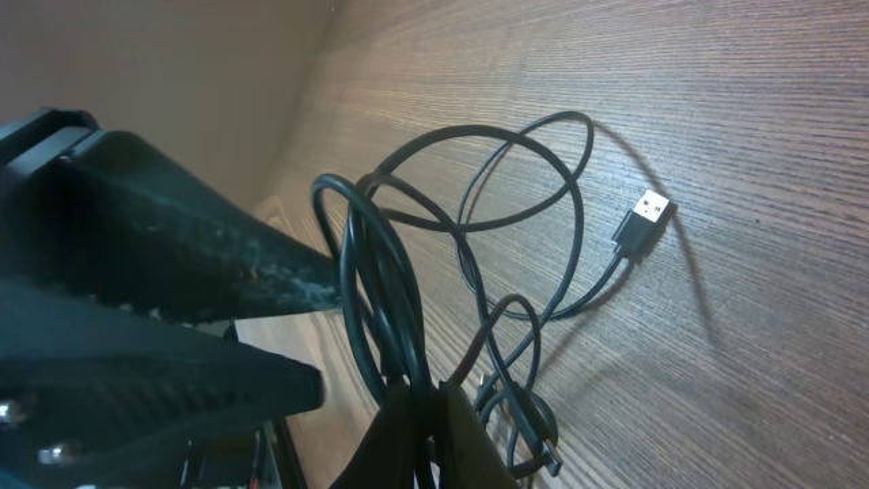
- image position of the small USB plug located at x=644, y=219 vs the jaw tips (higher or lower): Higher.
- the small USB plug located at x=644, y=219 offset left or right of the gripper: Right by 10.4 cm.
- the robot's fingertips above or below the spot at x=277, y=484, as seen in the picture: Above.
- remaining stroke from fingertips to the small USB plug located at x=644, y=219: 12.9 cm.
